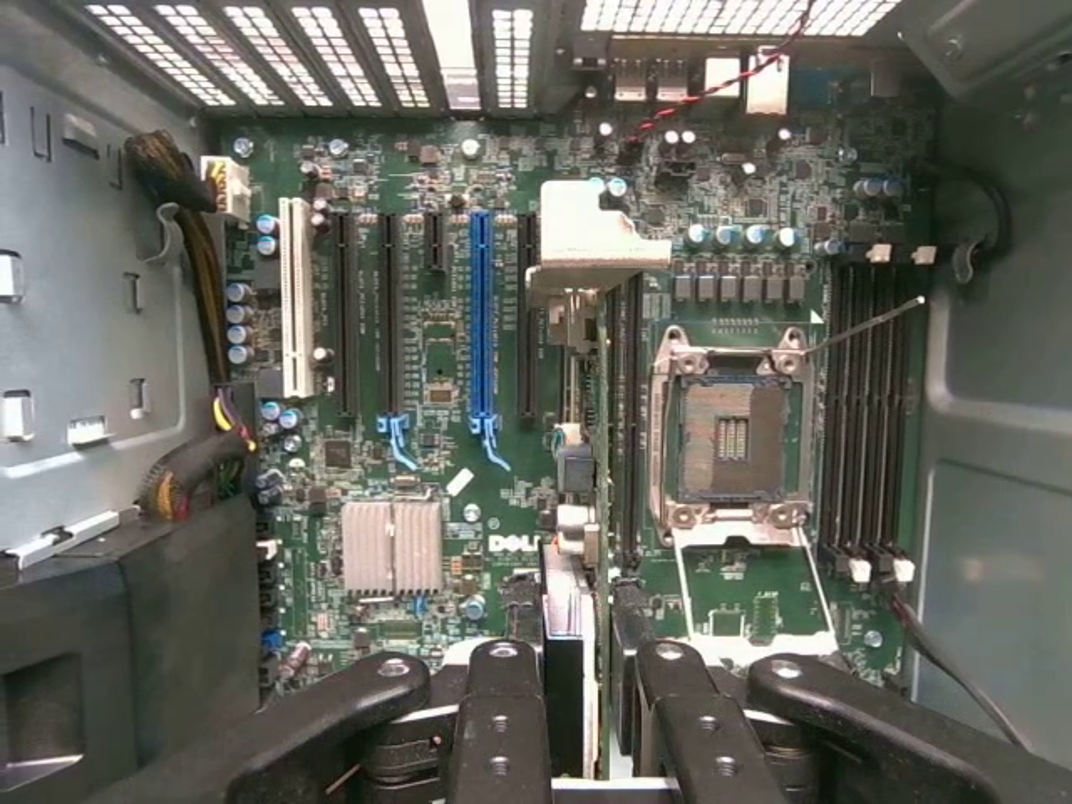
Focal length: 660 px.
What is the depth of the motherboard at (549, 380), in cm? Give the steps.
Real size ≈ 30.8 cm
Edges: (253, 385), (918, 375)
Apparent size = √((918 - 253)² + (385 - 375)²) = 665 px
Depth = focal length × real size / apparent size = 660 × 30.8 / 665 = 30.6 cm
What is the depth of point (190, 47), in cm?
22.1
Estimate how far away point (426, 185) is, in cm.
29.4
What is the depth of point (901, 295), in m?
0.303
